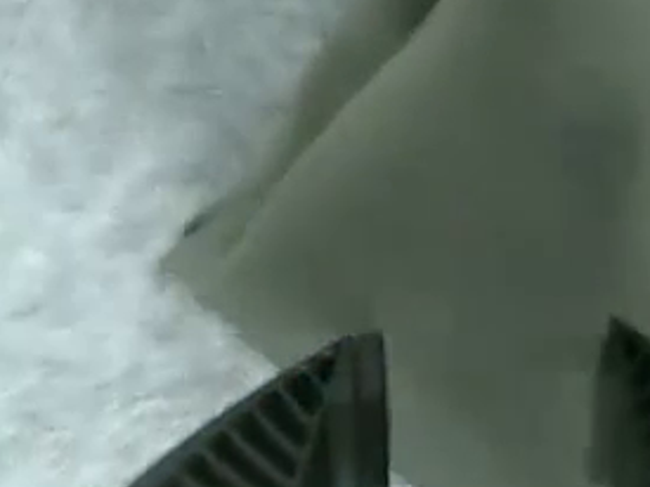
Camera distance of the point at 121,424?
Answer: I'd estimate 17.4 centimetres.
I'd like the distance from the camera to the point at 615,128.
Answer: 13.8 centimetres, roughly.
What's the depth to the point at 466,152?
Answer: That's 14.3 centimetres.
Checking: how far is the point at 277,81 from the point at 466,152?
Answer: approx 3.2 centimetres
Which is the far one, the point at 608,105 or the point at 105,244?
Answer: The point at 105,244 is the farther one.
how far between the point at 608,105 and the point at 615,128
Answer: Roughly 0.3 centimetres in a straight line.
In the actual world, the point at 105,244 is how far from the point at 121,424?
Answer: My estimate is 2.9 centimetres.
